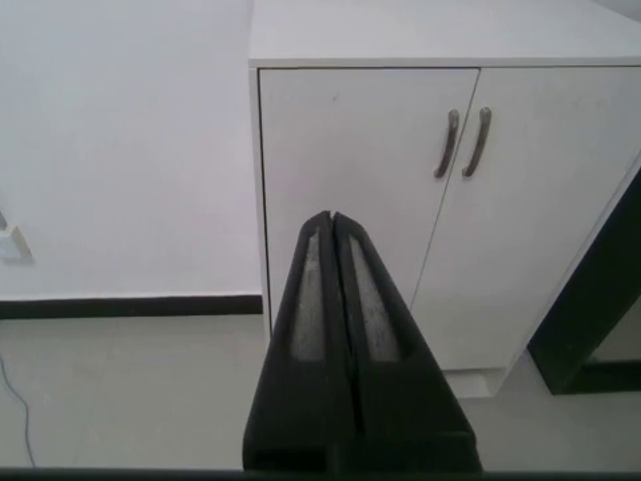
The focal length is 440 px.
Operator: What is the distance between the camera and the point at [6, 44]? Measure in centimetres. Roughly is fine. Tell me briefly.
Robot: 66 centimeters, roughly.
Operator: depth check: the point at [243, 364] vs the point at [387, 66], which is farther
Tell me briefly.
Robot: It's the point at [243, 364].
Operator: What depth would a depth sensor at the camera report for the point at [148, 333]? Measure in centimetres. Roughly is fine. Tell me briefly.
Robot: It's roughly 108 centimeters from the lens.
